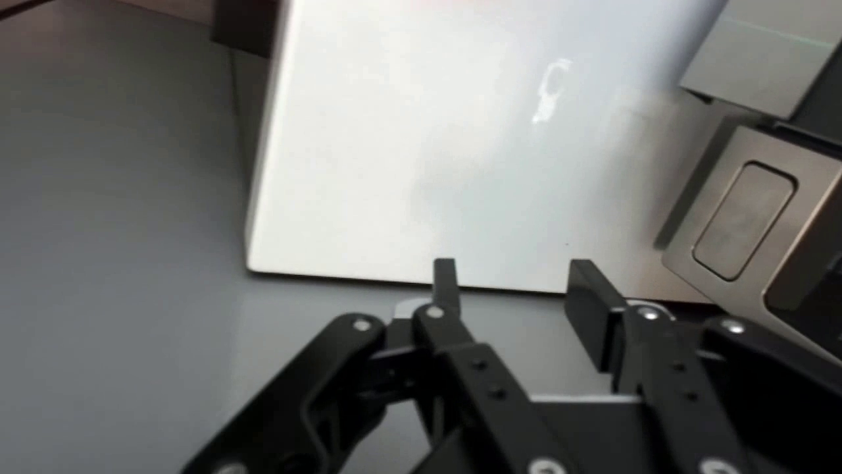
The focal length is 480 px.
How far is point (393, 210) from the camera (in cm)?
26.1
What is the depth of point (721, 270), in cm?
28.3
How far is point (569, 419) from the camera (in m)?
0.091
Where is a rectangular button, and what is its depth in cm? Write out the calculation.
Location: (745, 220)
Edge pixels: (709, 269), (774, 171)
Size in the image = sqrt((774 - 709)^2 + (269 - 171)^2) = 118 px
Physical size: about 6.4 cm
Distance from the camera = focal length * physical size / size in the image = 480 * 6.4 / 118 = 26.0 cm
